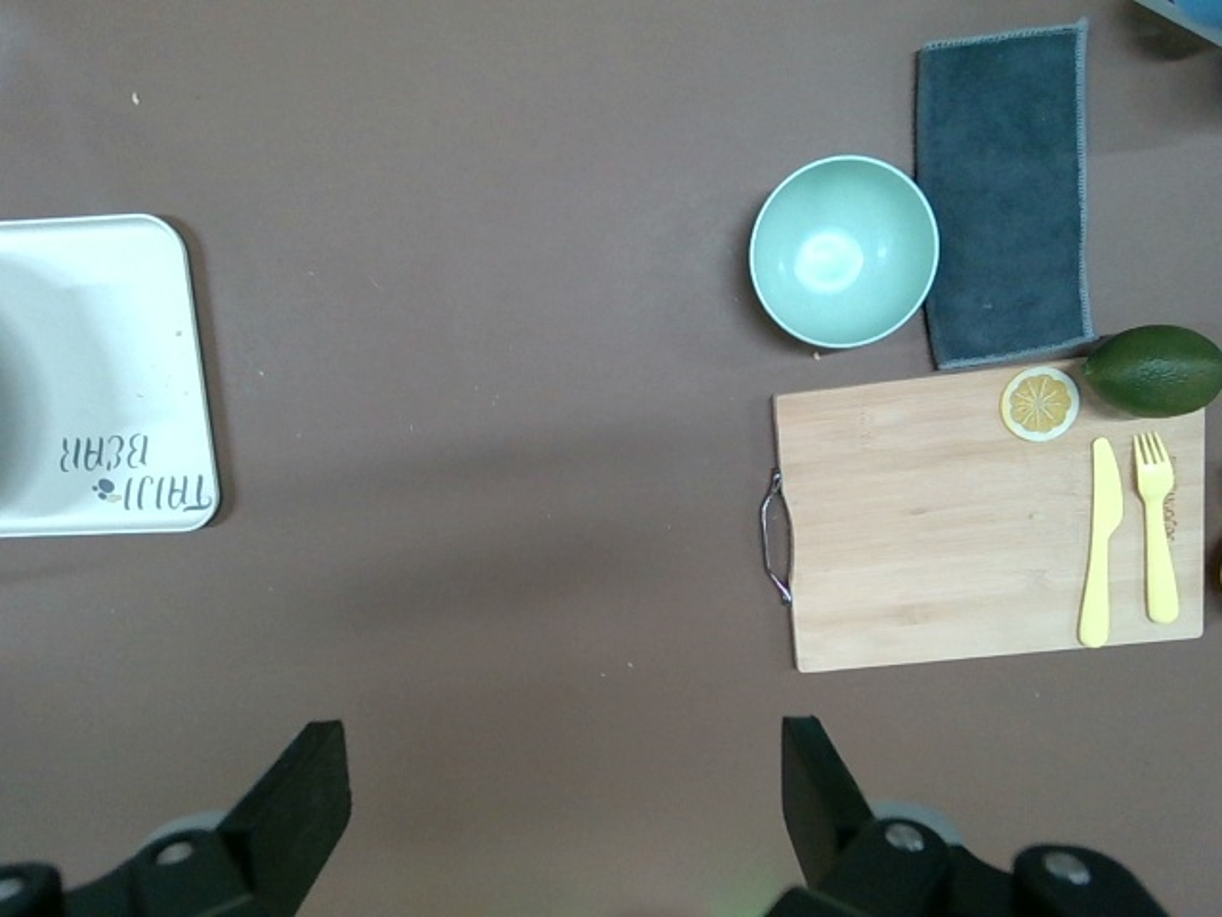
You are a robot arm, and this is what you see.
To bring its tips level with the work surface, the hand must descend 44.9 centimeters.
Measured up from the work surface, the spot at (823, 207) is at 1.5 centimeters.
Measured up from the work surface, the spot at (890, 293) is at 2.6 centimeters.
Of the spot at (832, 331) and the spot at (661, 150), the spot at (832, 331) is higher.
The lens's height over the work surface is 59.9 centimeters.
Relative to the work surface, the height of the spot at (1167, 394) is 6.5 centimeters.
